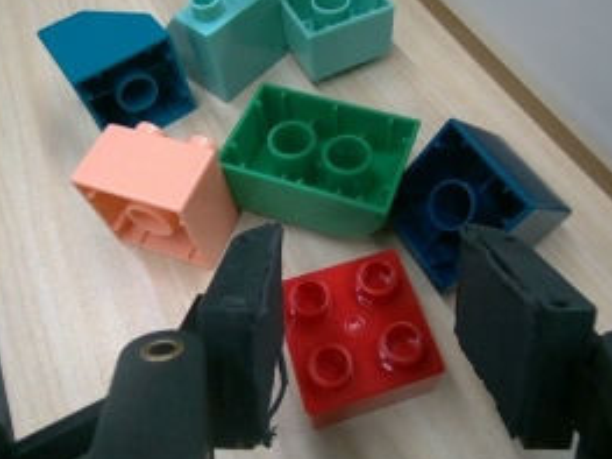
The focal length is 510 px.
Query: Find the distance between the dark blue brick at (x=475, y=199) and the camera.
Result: The dark blue brick at (x=475, y=199) sits about 12.3 centimeters away.
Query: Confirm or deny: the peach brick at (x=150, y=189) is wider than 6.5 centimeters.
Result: no
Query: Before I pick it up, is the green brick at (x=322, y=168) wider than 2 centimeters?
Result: yes
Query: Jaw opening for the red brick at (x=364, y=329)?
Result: 3.0 centimeters wide.
